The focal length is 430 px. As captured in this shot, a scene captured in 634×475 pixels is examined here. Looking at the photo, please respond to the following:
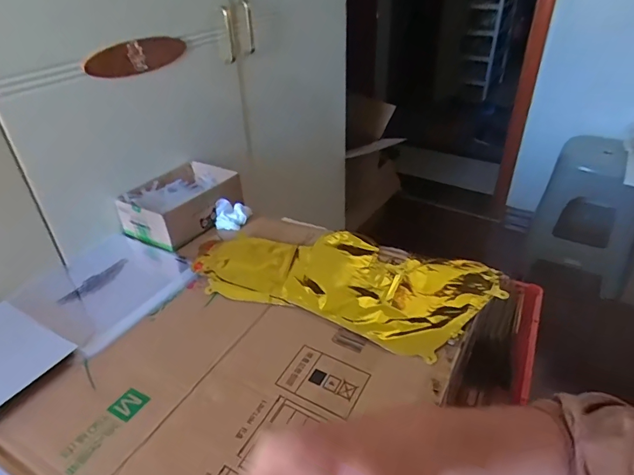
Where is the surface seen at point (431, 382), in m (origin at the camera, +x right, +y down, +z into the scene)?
(0.131, 0.166, 0.492)

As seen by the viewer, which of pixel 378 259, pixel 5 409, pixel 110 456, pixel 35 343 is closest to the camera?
pixel 110 456

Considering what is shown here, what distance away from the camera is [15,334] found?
0.553 metres

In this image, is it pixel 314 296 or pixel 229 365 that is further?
pixel 314 296

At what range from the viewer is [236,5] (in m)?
0.865

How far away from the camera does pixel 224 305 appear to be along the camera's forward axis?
595mm

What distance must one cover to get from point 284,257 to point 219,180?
264mm

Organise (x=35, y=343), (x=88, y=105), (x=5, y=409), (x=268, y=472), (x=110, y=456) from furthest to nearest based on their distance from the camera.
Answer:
(x=88, y=105)
(x=35, y=343)
(x=5, y=409)
(x=110, y=456)
(x=268, y=472)

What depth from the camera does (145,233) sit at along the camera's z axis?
0.735m

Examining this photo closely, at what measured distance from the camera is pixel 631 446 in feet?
0.849

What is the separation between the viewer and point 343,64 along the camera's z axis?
134.4 centimetres

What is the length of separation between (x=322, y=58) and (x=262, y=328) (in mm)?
1030

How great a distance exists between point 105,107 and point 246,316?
1.933ft

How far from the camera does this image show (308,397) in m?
0.473

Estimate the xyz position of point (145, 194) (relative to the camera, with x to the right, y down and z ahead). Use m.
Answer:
(-0.307, -0.078, 0.770)

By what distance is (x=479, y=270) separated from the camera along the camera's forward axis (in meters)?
0.646

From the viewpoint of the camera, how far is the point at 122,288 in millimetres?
686

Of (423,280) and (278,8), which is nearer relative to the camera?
(423,280)

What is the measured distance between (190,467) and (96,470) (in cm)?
8.9

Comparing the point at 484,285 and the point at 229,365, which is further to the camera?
the point at 484,285

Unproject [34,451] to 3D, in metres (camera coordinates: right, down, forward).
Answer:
(-0.282, 0.214, 0.430)

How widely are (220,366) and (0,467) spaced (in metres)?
0.226

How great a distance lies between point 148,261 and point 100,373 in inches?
11.54
